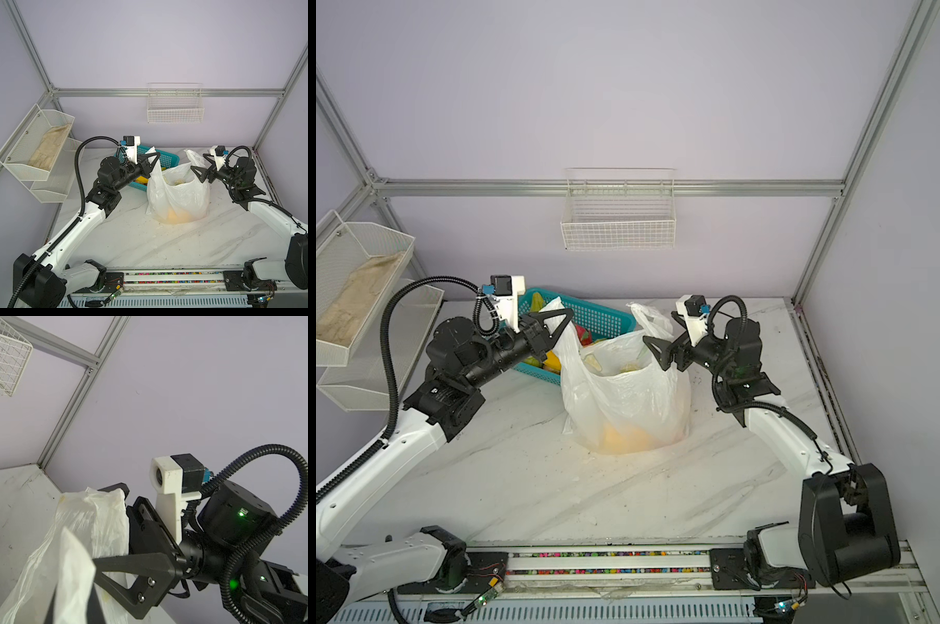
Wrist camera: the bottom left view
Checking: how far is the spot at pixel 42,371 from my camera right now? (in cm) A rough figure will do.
61 cm
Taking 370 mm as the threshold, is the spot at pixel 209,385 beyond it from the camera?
Yes
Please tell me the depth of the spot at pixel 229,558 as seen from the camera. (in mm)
340 mm
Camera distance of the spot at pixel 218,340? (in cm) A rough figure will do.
69 cm
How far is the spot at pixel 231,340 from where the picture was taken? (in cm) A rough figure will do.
68 cm
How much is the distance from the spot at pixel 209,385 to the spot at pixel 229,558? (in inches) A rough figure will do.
19 in
